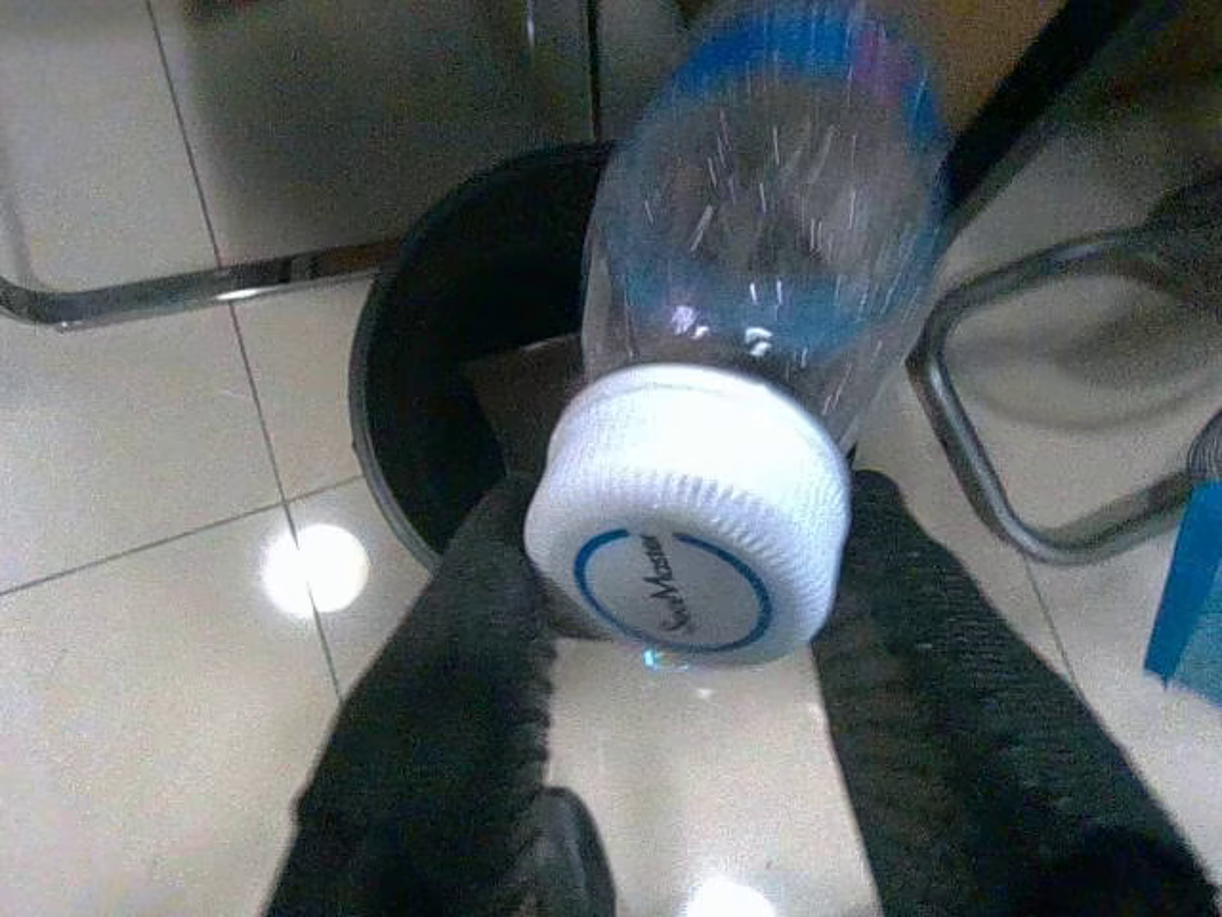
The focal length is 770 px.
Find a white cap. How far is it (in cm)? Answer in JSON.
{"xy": [690, 514], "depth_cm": 6.4}
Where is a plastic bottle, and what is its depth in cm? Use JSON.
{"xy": [760, 239], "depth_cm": 9.0}
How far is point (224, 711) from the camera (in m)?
0.593
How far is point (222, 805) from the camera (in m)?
0.582
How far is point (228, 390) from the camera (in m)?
0.626
